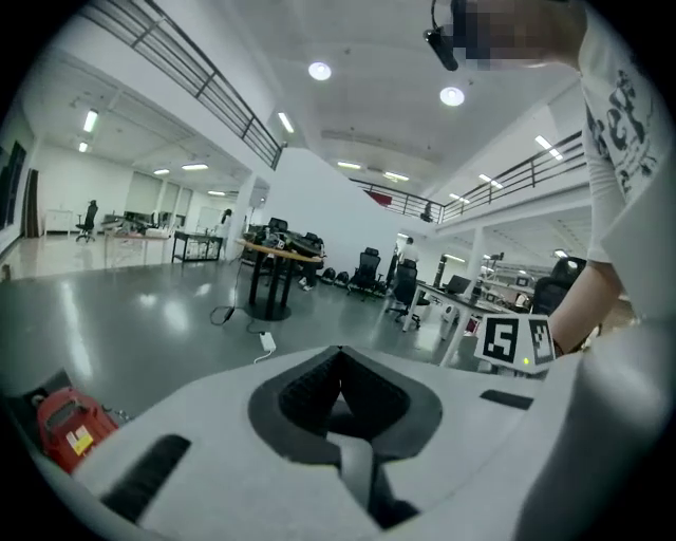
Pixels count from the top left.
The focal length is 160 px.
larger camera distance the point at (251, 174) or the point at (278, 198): The point at (278, 198).
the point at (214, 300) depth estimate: 1.62m.
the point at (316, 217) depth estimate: 4.31m.
